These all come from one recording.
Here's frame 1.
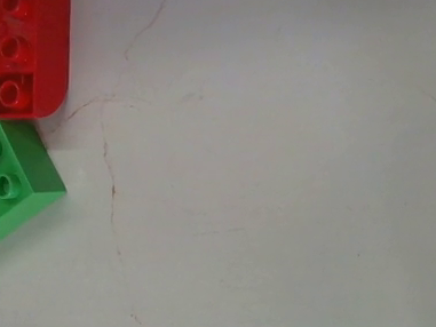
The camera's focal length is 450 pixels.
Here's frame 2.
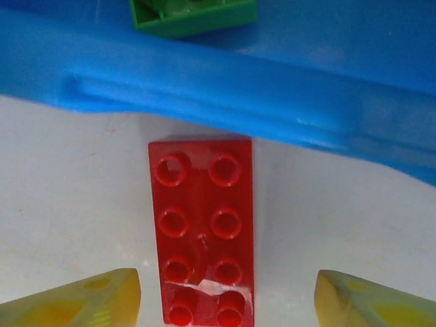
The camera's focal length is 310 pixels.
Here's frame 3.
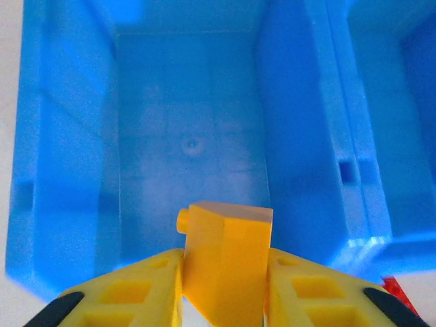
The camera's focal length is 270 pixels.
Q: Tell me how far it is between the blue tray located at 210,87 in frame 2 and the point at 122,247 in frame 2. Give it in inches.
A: 3.6 inches
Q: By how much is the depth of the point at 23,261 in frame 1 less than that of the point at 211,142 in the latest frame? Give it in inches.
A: 2.1 inches
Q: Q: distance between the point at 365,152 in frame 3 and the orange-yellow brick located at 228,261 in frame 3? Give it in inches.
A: 3.5 inches
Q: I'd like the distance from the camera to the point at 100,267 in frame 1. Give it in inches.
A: 6.6 inches
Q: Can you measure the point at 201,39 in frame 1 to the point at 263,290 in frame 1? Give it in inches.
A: 3.5 inches
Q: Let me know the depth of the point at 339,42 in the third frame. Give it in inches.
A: 5.4 inches
